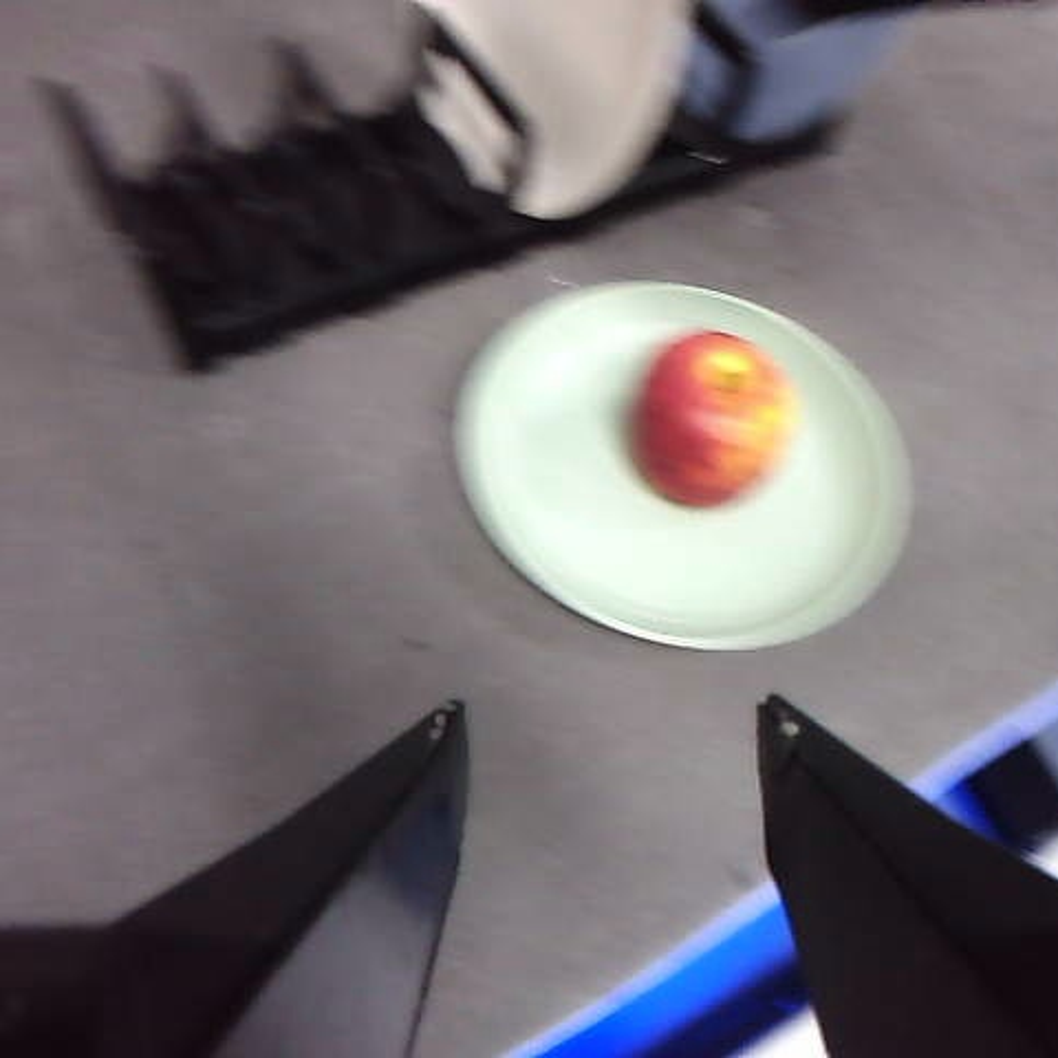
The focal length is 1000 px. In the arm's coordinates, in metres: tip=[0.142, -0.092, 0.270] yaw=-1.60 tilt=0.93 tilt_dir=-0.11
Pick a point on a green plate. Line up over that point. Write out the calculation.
Green plate: pixel (757, 571)
Where the gripper would land: (537, 1014)
Gap right in the picture ≈ 0.093 m
Gap up in the picture ≈ 0.182 m
Picture right, in the arm's axes = (cos(yaw), sin(yaw)) = (cos(-1.60), sin(-1.60)) = (-0.029, -1.000)
Picture up, in the arm's axes = (-sin(yaw), cos(yaw)) = (1.000, -0.029)
Move = gap right × picture right + gap up × picture up = 0.093 × (-0.029, -1.000) + 0.182 × (1.000, -0.029) = (0.179, -0.098) m
Target = tip + move = (0.142, -0.092) + (0.179, -0.098) = (0.321, -0.190) m
Distance to move = √(0.179² + (-0.098)²) = 0.204 m
Lined up already (within 0.02 m)? 0.204 ≥ 0.02, so no
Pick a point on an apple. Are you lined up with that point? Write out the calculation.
Apple: pixel (717, 408)
Where the gripper would land: (537, 1014)
Gap right in the picture ≈ 0.066 m
Gap up in the picture ≈ 0.229 m
Picture right, in the arm's axes = (cos(yaw), sin(yaw)) = (cos(-1.60), sin(-1.60)) = (-0.029, -1.000)
Picture up, in the arm's axes = (-sin(yaw), cos(yaw)) = (1.000, -0.029)
Move = gap right × picture right + gap up × picture up = 0.066 × (-0.029, -1.000) + 0.229 × (1.000, -0.029) = (0.227, -0.073) m
Target = tip + move = (0.142, -0.092) + (0.227, -0.073) = (0.369, -0.165) m
Distance to move = √(0.227² + (-0.073)²) = 0.238 m
Lined up (within 0.02 m)? 0.238 ≥ 0.02, so no
